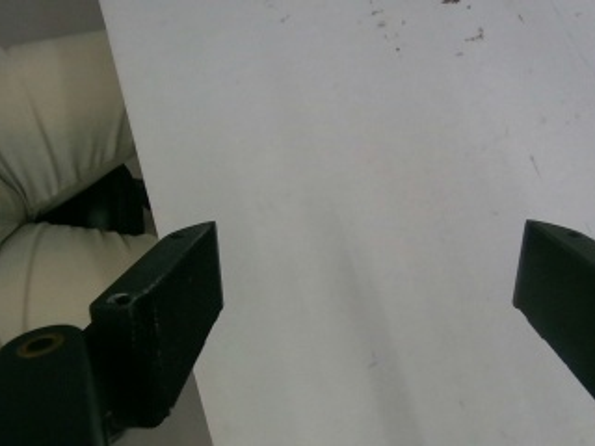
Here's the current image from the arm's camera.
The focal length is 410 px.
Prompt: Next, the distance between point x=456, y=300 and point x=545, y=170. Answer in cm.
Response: 9.9 centimeters

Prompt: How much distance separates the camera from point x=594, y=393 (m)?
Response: 0.073 meters

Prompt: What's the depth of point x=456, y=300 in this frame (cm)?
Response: 22.8 centimeters

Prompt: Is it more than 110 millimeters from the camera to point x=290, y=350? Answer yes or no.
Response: yes

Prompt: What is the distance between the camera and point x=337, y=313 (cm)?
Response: 23.5 centimeters

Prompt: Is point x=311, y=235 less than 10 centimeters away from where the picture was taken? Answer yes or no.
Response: no

